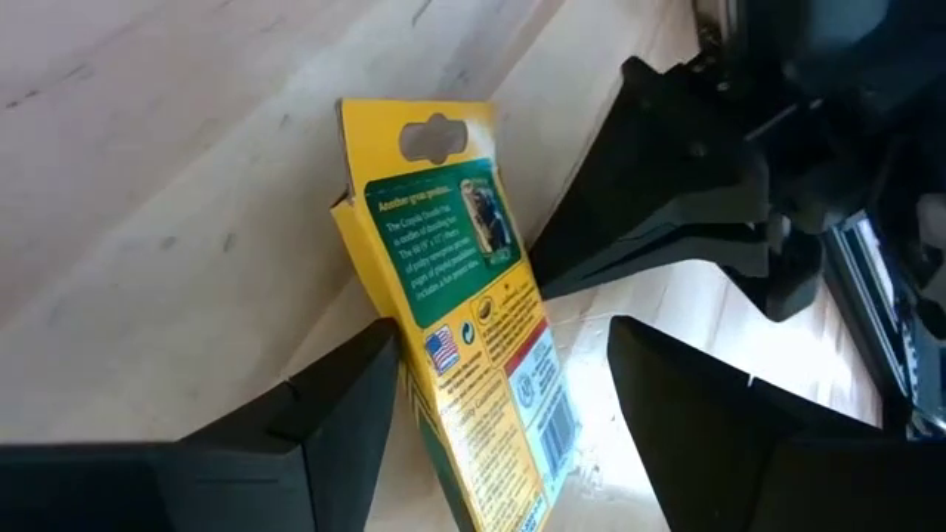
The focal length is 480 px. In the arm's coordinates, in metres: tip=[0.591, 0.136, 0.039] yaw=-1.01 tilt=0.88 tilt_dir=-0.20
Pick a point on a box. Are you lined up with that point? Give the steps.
Box: at (445, 297)
Going straight down, the gripper lands at: (473, 351)
Offset right in the image ≈ -0.009 m
Offset up in the image ≈ 0.012 m
Image right, in the arm's axes = (cos(yaw), sin(yaw)) = (cos(-1.01), sin(-1.01)) = (0.532, -0.847)
Image up, in the arm's axes = (-sin(yaw), cos(yaw)) = (0.847, 0.532)
Move = offset right * image right + offset up * image up = -0.009 * (0.532, -0.847) + 0.012 * (0.847, 0.532) = (0.005, 0.014) m
Goal = tip + move = (0.591, 0.136) + (0.005, 0.014) = (0.596, 0.150) m
Length of the move = sqrt(0.005^2 + 0.014^2) = 0.015 m
Lined up (within 0.02 m)? 0.015 < 0.02, so yes
